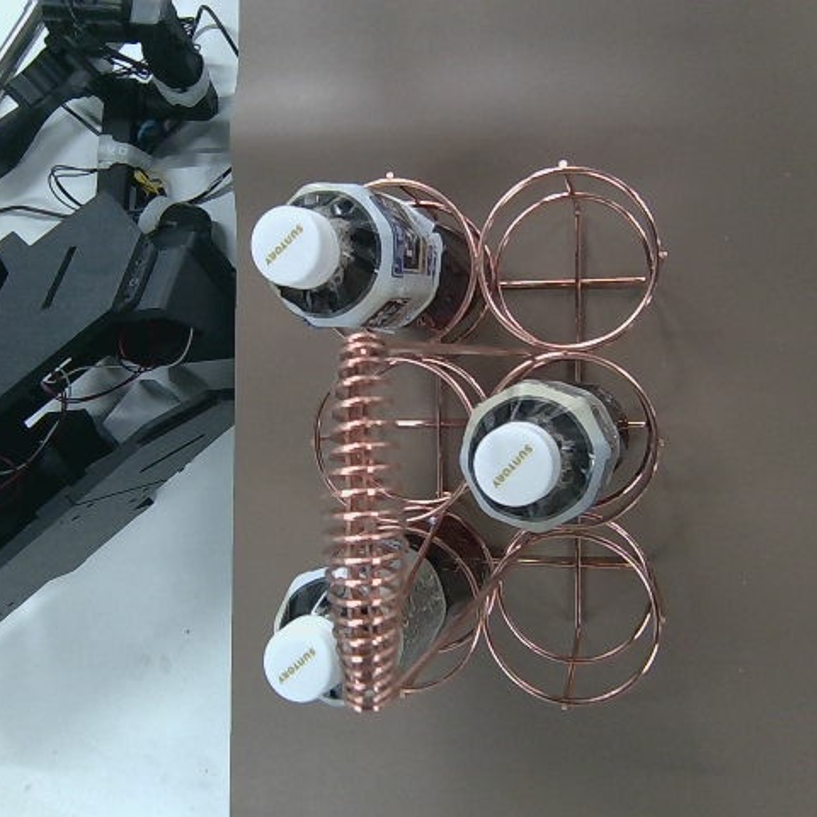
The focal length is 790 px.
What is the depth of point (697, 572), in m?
0.483
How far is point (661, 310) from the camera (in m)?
0.479
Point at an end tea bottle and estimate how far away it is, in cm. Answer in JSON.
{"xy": [543, 443], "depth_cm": 28.0}
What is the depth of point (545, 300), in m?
0.491
